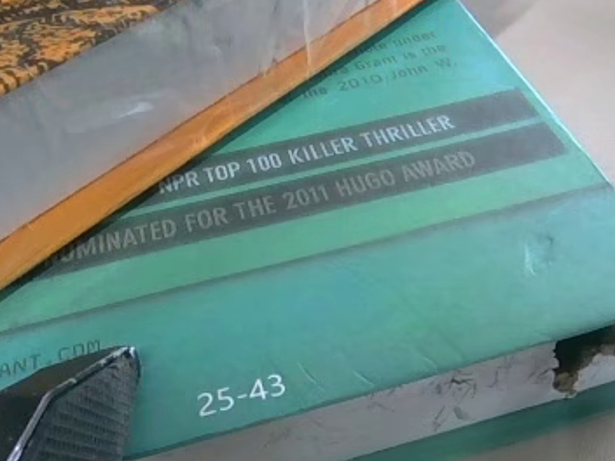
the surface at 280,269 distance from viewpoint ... 11.7 cm
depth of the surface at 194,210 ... 13.0 cm
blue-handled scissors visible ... no
